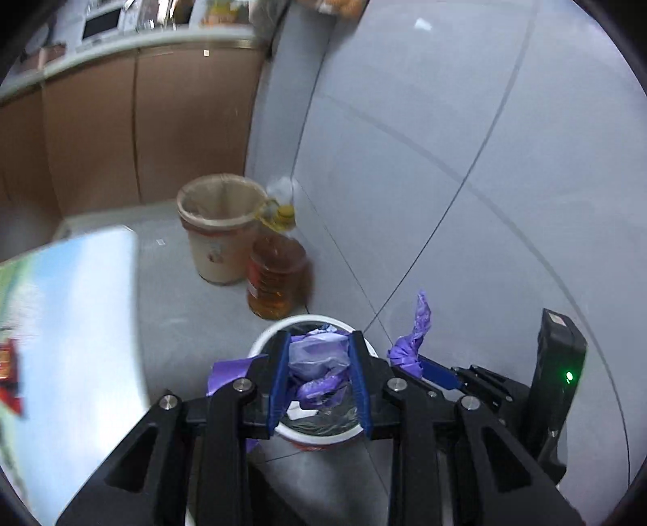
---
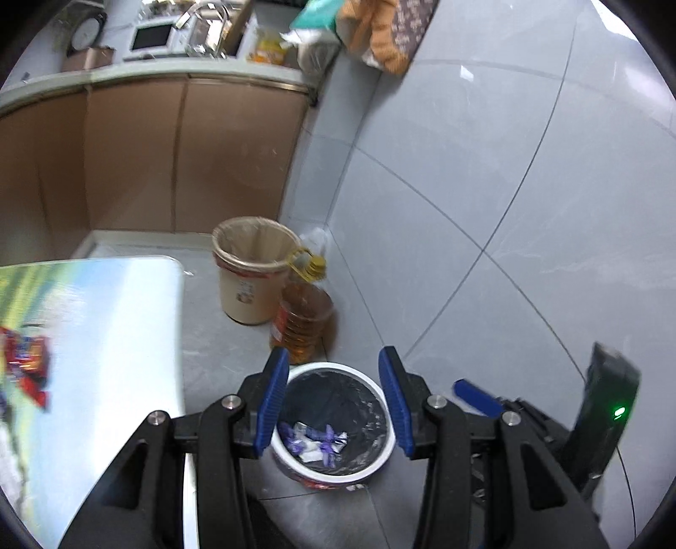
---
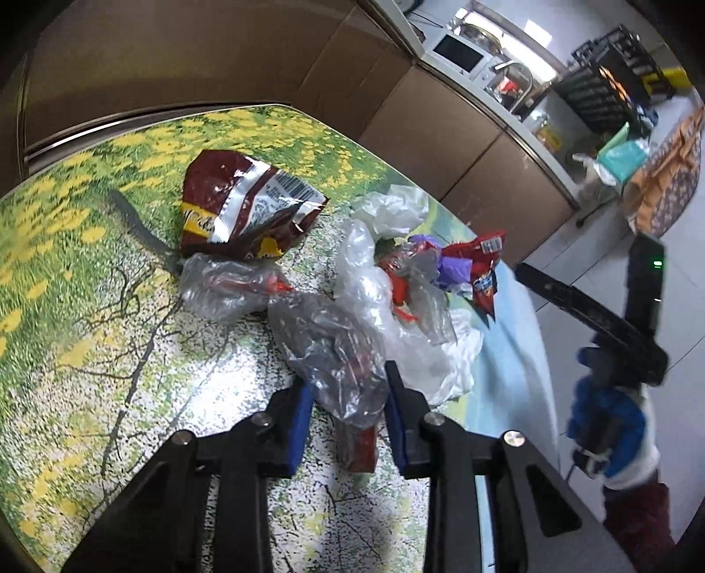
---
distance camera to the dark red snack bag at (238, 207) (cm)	13.1
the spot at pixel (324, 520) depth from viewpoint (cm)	8.9
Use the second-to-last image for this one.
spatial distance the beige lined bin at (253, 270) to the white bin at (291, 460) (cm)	48.0
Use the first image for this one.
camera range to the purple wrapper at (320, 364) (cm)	11.2
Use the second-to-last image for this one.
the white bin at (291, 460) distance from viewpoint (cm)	34.0
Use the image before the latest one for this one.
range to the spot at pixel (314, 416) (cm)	57.2
